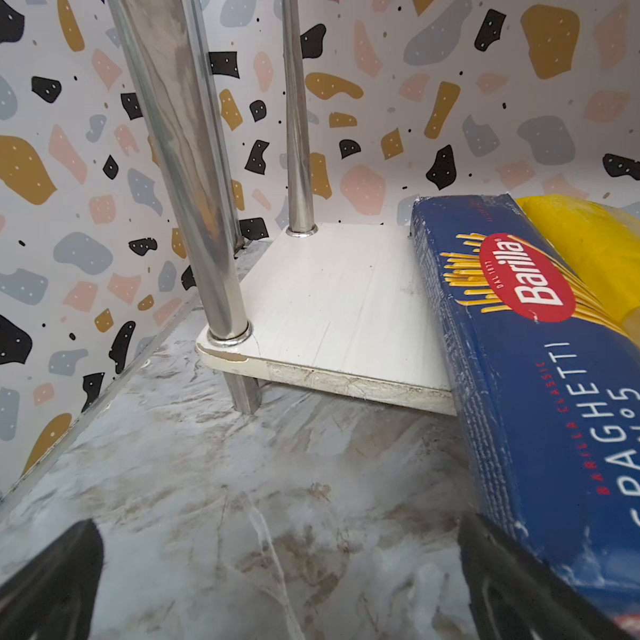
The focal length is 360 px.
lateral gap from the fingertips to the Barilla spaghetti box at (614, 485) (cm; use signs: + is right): 9
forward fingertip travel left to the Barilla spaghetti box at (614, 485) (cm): 1
